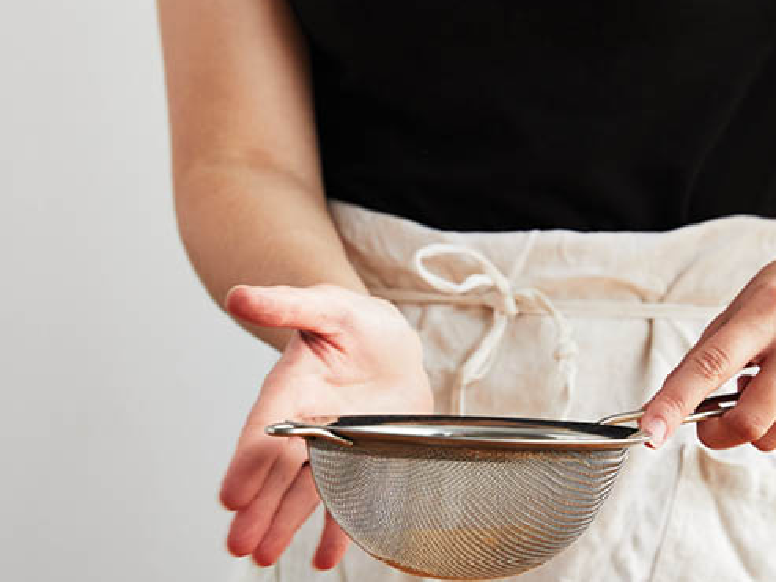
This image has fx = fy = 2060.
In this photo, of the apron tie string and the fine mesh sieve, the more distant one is the apron tie string.
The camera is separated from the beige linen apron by 1.41 m.
